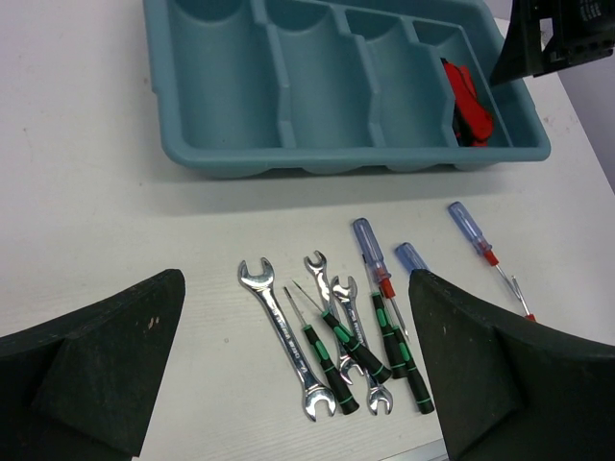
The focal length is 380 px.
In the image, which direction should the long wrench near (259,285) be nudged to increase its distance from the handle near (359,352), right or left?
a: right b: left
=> b
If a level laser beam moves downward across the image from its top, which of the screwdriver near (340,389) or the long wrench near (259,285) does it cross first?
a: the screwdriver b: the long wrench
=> b
